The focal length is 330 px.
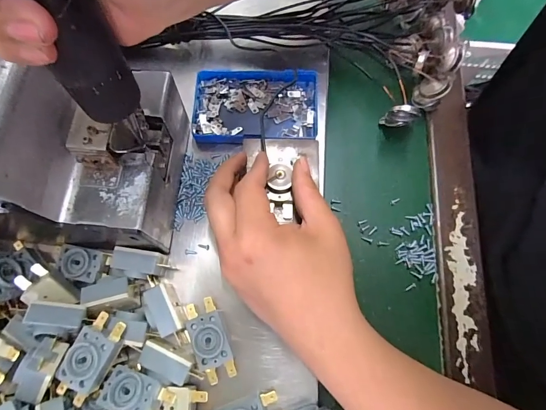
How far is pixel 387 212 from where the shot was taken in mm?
318

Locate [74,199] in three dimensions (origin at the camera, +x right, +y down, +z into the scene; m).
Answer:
(-0.130, -0.004, 0.207)

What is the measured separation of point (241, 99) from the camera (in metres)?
0.319

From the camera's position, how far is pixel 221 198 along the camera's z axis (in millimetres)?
229

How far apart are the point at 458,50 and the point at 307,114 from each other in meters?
0.134

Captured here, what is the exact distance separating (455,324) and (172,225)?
0.250 meters

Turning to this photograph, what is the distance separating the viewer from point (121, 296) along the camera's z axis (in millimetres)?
240

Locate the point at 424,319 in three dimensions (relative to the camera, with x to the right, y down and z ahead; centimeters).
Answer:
(12.5, 9.5, 29.0)

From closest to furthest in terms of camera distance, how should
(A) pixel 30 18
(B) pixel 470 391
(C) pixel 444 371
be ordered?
(A) pixel 30 18 → (B) pixel 470 391 → (C) pixel 444 371

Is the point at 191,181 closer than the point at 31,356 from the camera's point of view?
No

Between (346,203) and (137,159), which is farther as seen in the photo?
(346,203)

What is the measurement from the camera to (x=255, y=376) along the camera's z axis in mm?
254

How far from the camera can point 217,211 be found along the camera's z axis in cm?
22.4

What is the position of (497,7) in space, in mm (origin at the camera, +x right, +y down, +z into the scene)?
(846, -750, 1354)

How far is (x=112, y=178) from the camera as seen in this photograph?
0.693 feet

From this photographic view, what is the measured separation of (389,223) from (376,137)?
89mm

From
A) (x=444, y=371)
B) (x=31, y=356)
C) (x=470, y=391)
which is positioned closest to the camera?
(x=31, y=356)

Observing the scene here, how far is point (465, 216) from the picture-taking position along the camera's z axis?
12.51 inches

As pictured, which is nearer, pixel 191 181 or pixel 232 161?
pixel 232 161

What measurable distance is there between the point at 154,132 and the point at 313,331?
17.2 centimetres

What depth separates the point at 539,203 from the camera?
285mm

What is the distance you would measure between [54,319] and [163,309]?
7.4cm

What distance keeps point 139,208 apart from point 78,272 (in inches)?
3.88
